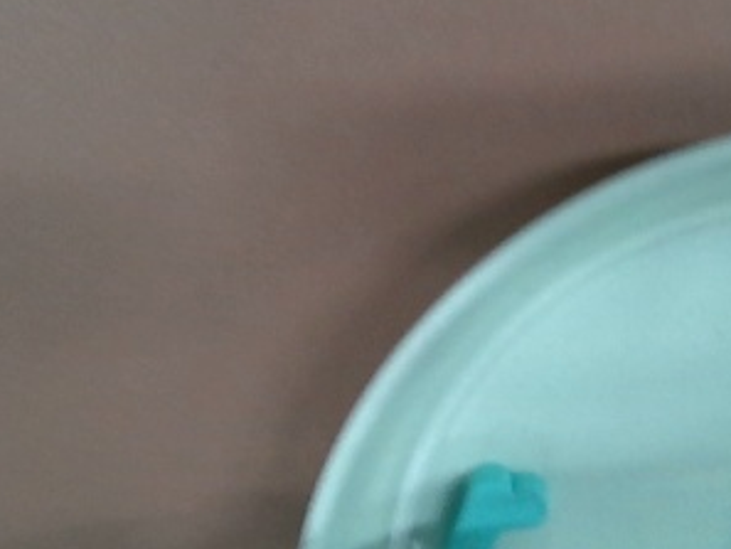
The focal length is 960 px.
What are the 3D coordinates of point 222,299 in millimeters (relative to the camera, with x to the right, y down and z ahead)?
(-26, 5, 184)

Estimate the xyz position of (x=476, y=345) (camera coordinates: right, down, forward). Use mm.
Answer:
(21, 13, 174)

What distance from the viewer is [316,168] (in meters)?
0.176

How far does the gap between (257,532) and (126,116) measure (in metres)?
0.086

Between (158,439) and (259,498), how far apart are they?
0.075ft

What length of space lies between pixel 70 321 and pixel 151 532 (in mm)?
47

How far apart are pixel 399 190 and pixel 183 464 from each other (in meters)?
0.070

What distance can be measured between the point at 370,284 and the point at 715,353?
68mm

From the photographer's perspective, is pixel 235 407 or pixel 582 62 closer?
pixel 582 62

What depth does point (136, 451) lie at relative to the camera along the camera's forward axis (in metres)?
0.195

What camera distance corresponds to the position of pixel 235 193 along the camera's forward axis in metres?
0.178

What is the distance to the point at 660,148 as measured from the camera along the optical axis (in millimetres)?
171

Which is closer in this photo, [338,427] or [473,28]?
[473,28]

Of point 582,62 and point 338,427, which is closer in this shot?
point 582,62

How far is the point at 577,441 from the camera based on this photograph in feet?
0.605

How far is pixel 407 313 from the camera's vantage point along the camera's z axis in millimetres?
183

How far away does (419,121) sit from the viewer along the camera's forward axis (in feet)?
0.565

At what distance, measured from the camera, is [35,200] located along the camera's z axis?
0.181m

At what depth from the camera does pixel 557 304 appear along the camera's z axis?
0.574ft

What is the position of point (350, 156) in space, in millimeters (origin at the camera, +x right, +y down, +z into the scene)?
(-2, -21, 175)
